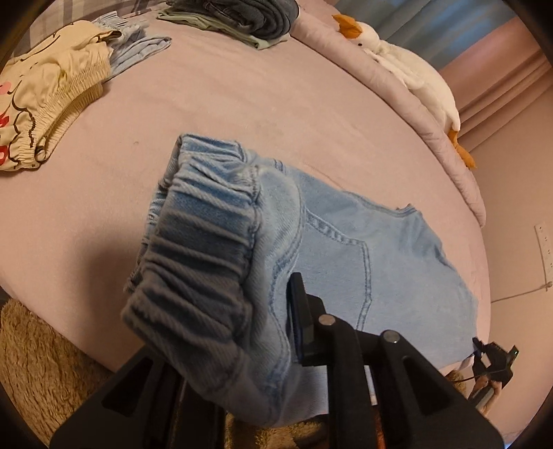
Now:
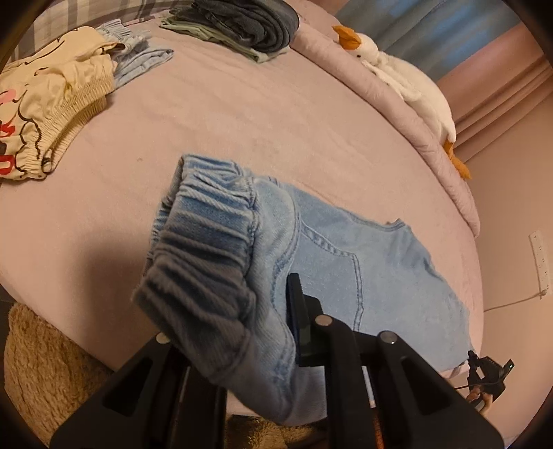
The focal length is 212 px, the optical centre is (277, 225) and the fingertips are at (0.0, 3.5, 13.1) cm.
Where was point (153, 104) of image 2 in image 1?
[150, 89]
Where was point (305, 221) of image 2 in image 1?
[310, 208]
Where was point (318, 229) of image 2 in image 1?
[325, 216]
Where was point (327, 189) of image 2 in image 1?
[334, 172]
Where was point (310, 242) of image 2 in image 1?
[315, 232]
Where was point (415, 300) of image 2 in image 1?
[427, 289]
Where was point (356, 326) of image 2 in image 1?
[361, 319]
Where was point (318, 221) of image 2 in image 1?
[324, 207]
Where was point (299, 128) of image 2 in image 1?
[303, 111]
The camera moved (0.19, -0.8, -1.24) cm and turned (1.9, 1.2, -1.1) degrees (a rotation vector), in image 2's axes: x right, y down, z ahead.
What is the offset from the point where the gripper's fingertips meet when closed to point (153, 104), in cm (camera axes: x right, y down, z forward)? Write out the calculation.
In image 1: (150, 89)
Lens distortion: too large to triangulate
Estimated depth ≈ 16.4 cm
Right of the camera ≈ -12.7 cm
Down from the camera ≈ -12.4 cm
Offset = (right, down, depth) - fingertips = (-12.7, -12.4, 16.4) - (0.0, 3.5, 13.1) = (-12.7, -15.9, 3.3) cm
Between the fingers? no
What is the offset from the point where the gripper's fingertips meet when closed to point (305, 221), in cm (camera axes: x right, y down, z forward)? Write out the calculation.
In image 1: (310, 208)
Lens distortion: small
Without the rotation = (310, 208) rotated by (-1.9, -1.2, 1.1) degrees = (306, 216)
Disparity in y = 216 - 221 = -5 px, too small to triangulate
Estimated depth ≈ 18.5 cm
Right of the camera = (x - centre x) * depth / focal length = (305 - 277) * 18.5 / 212 = 2.4 cm
Down from the camera = (y - centre y) * depth / focal length = (221 - 225) * 18.5 / 212 = -0.3 cm
Offset = (right, down, depth) - fingertips = (2.4, -0.3, 18.5) - (0.0, 3.5, 13.1) = (2.4, -3.8, 5.4) cm
Between the fingers? no
